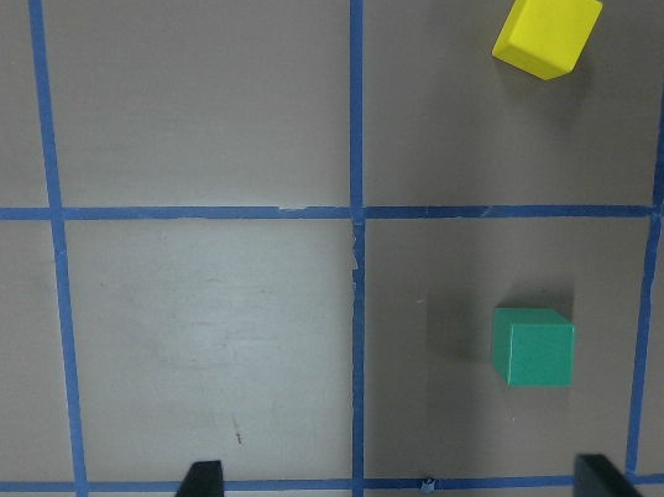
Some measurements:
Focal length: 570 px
Reading the photo right to left like a line of Arabic text, do you come to the yellow cube @ x=550, y=21 before or after the photo's centre? before
To slide the green cube @ x=532, y=339 away from the centre of the photo, which side of it should you push on, right or left? left
